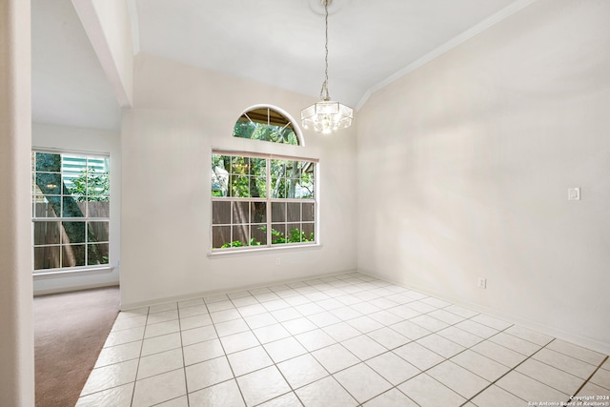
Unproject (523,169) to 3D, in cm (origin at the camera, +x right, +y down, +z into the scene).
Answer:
(226, -35, 268)

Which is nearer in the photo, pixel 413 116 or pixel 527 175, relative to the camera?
pixel 527 175

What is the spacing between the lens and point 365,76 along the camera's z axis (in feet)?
13.7

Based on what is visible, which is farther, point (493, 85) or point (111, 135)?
point (111, 135)

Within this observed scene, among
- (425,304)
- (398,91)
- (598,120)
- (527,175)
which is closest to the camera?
(598,120)

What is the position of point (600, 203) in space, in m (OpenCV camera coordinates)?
(2.53, 0.00, 2.22)

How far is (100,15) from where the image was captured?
166cm

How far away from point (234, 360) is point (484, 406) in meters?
1.79

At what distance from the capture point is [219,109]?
12.2 feet

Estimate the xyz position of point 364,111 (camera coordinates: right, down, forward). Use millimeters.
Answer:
(1088, -1688, 4742)

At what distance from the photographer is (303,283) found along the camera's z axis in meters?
4.24

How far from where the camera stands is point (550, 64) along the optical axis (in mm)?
2504

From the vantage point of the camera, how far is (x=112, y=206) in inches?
176

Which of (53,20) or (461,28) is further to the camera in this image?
(461,28)

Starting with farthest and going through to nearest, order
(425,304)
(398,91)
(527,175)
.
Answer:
(398,91), (425,304), (527,175)

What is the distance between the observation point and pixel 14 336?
2.75 feet

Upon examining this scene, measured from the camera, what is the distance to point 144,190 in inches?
128

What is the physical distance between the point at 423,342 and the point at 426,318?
570 mm

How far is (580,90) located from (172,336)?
4.42 m

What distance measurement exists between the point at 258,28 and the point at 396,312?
373cm

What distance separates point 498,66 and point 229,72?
3.37m

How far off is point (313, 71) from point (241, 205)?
2335mm

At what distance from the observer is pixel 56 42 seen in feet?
8.11
